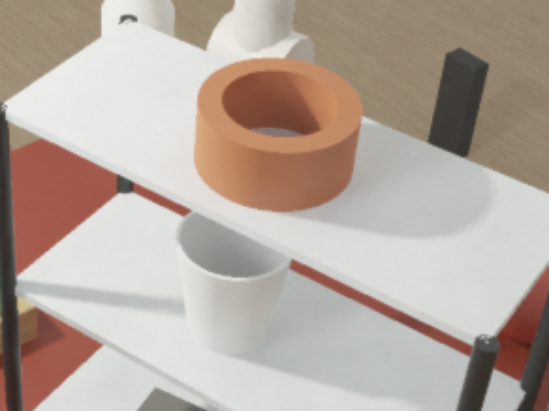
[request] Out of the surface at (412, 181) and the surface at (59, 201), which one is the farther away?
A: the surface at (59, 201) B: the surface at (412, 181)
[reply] A
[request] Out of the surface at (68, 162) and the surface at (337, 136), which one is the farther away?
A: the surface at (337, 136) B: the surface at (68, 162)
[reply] B
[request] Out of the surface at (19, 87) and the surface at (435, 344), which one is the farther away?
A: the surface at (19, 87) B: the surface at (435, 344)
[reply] A
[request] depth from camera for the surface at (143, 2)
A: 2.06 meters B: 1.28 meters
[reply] B
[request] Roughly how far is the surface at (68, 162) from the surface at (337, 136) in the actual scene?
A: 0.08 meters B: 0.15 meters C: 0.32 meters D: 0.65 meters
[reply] D
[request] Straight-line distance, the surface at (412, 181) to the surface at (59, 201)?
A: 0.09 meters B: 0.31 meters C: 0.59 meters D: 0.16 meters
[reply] C
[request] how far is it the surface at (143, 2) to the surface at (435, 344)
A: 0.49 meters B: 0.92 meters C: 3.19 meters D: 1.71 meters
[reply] A
